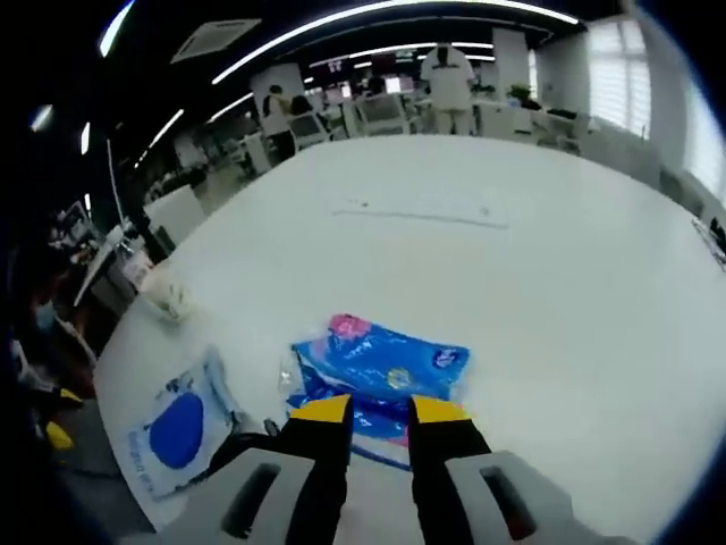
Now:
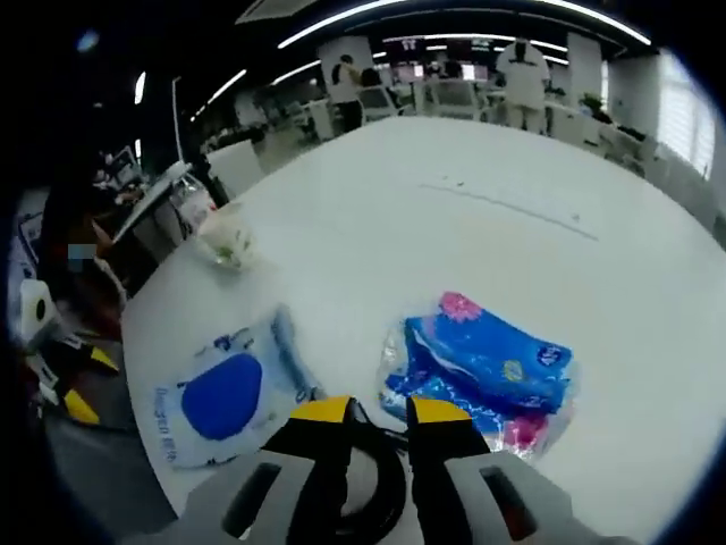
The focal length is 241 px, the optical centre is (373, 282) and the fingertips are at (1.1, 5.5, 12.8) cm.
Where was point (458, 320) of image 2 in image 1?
[348, 339]
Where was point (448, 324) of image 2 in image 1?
[338, 343]
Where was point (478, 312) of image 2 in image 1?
[367, 329]
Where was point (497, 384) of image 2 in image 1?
[379, 393]
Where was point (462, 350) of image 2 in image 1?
[347, 366]
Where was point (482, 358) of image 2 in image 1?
[368, 371]
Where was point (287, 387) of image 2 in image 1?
[219, 416]
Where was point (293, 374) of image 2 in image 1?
[220, 405]
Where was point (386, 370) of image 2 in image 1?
[286, 392]
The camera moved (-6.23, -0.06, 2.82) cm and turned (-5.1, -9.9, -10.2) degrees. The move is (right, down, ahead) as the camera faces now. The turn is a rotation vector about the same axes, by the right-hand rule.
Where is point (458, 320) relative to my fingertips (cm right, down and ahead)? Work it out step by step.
Same point in image 1: (348, 339)
Lens distortion: too large to triangulate
Depth by eye ≈ 18.9 cm
Right of the camera ≈ 7.1 cm
Down from the camera ≈ 3.1 cm
From the fingertips = (right, down, depth) − fingertips = (7.1, 3.1, 18.9) − (1.1, 5.5, 12.8) = (6.0, -2.4, 6.1) cm
Between the fingers? no
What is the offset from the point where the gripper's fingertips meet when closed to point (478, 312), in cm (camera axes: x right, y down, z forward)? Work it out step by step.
Same point in image 1: (367, 329)
Lens distortion: too large to triangulate
Depth by eye ≈ 19.1 cm
Right of the camera ≈ 8.9 cm
Down from the camera ≈ 2.6 cm
From the fingertips = (right, down, depth) − fingertips = (8.9, 2.6, 19.1) − (1.1, 5.5, 12.8) = (7.8, -2.9, 6.3) cm
Between the fingers? no
